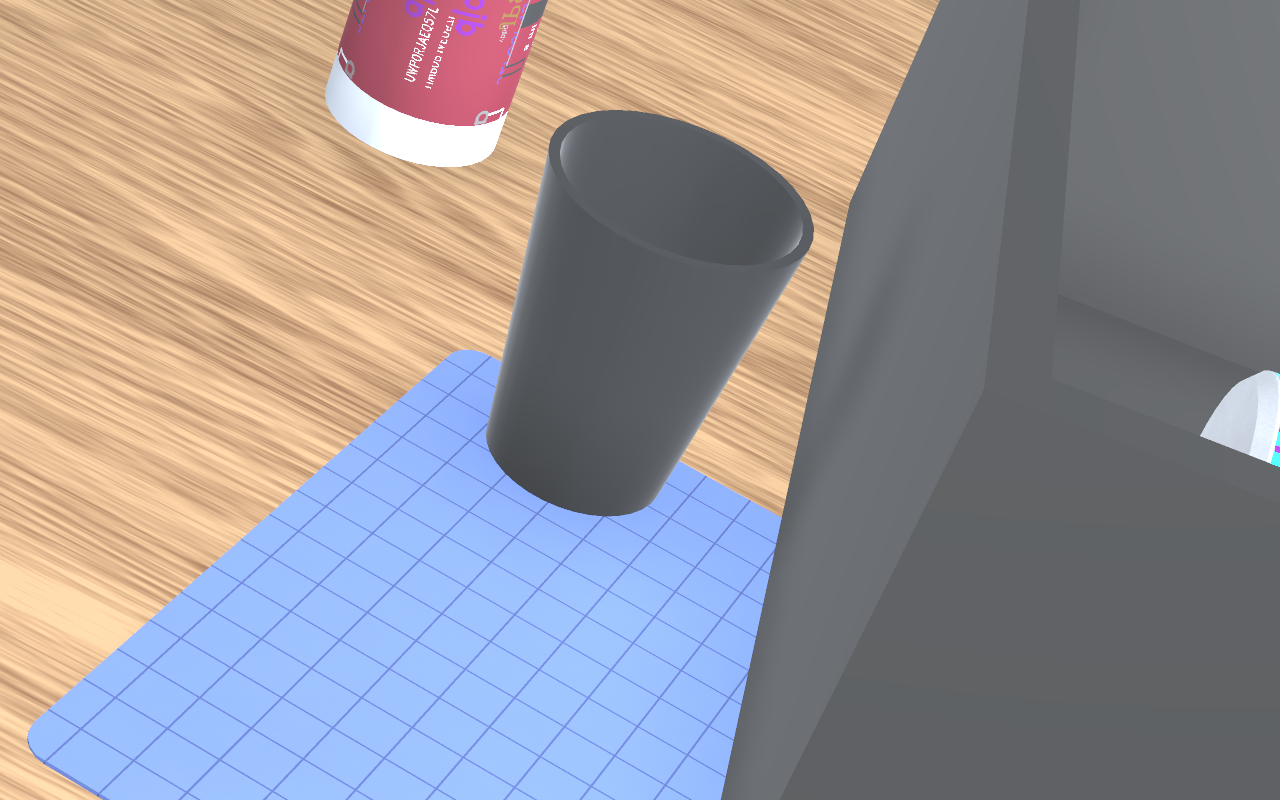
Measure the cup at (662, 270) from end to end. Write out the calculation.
Actual size ~ 10.4 cm
Edges: (609, 515), (695, 125)
Size in pixels = sqrt((695 - 609)**2 + (515 - 125)**2) = 399 px
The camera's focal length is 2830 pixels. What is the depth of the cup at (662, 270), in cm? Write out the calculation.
Distance from the camera = focal length * actual size / size in pixels = 2830 * 10.4 / 399 = 73.8 cm
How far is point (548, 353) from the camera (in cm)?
71.3
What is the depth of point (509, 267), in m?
0.825
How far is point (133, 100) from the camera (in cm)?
83.0
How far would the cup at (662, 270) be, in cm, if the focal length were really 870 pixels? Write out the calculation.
Distance from the camera = focal length * actual size / size in pixels = 870 * 10.4 / 399 = 22.7 cm
